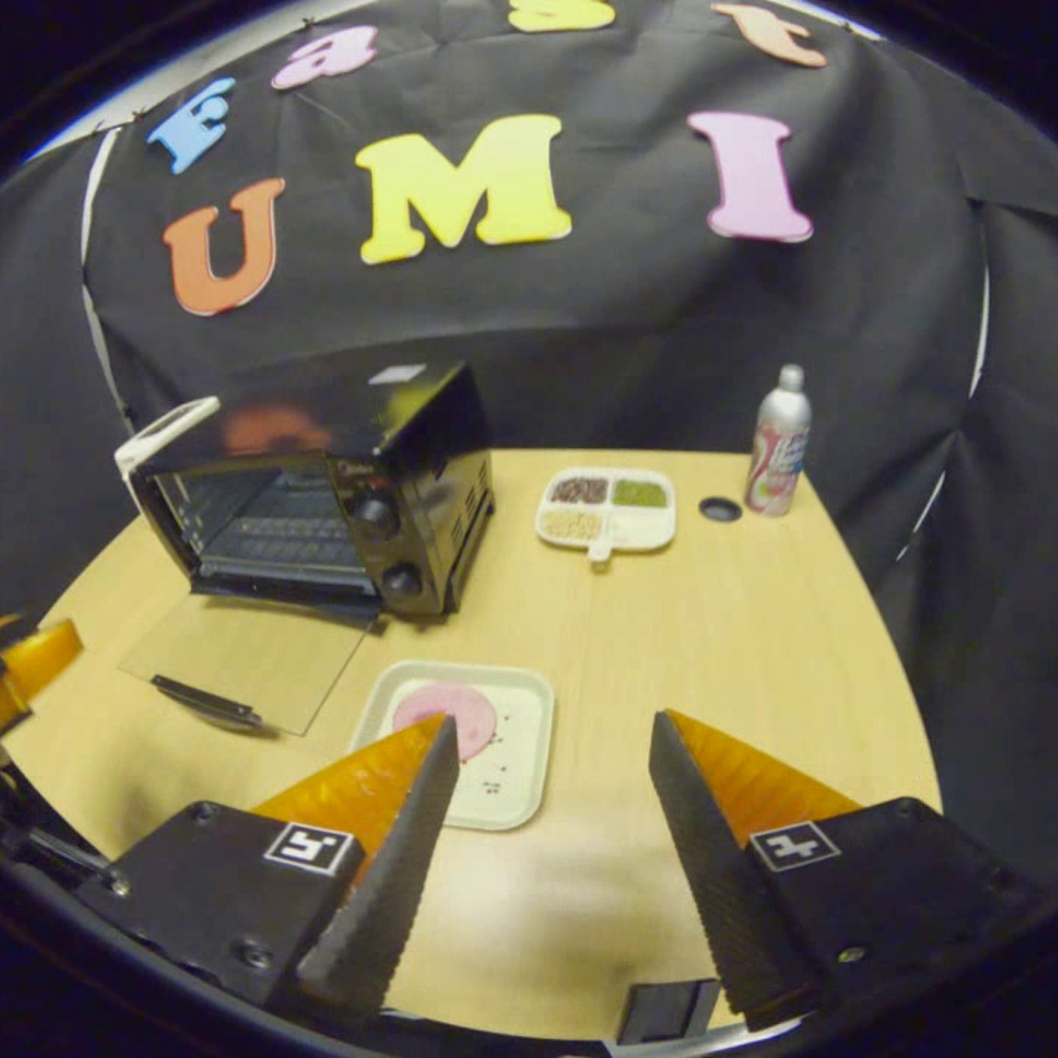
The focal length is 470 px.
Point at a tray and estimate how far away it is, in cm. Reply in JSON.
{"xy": [632, 523], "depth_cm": 51.0}
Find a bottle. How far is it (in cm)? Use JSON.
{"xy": [782, 428], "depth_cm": 44.5}
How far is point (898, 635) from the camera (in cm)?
76.6
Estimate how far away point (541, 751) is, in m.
0.301
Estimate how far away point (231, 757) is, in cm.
28.8
